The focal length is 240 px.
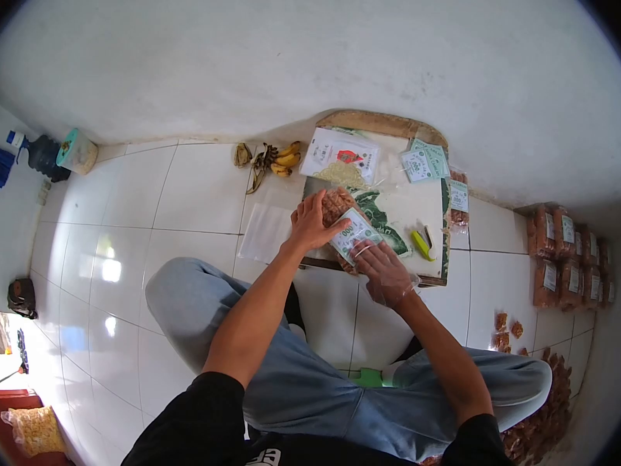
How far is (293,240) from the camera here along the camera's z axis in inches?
18.50

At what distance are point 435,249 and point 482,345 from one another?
44.8cm

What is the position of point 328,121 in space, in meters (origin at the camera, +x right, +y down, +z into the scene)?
(0.052, -0.317, 0.627)

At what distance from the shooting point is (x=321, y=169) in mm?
598

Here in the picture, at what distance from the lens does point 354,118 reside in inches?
23.27

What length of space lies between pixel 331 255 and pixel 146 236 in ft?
2.546

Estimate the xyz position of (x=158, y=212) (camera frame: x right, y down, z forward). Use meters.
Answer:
(-0.614, -0.088, 0.825)

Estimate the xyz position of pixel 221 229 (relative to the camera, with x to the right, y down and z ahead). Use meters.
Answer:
(-0.305, -0.013, 0.778)

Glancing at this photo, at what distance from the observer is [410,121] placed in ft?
1.810

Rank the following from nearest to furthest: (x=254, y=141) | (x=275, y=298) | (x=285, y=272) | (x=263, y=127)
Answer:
(x=275, y=298) < (x=285, y=272) < (x=263, y=127) < (x=254, y=141)

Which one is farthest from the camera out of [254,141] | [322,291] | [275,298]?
[254,141]

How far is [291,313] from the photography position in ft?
2.018

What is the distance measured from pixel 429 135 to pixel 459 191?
0.210 metres

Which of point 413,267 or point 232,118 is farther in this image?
point 232,118

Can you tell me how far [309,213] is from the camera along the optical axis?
0.517 meters

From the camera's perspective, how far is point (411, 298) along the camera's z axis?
0.436 meters

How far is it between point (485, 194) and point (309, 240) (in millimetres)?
726

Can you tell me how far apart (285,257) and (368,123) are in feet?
1.464

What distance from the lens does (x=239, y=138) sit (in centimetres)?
86.2

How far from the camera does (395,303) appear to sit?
449 millimetres

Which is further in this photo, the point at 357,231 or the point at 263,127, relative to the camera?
the point at 263,127

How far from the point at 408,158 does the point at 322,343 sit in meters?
0.590

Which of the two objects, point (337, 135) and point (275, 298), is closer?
point (275, 298)
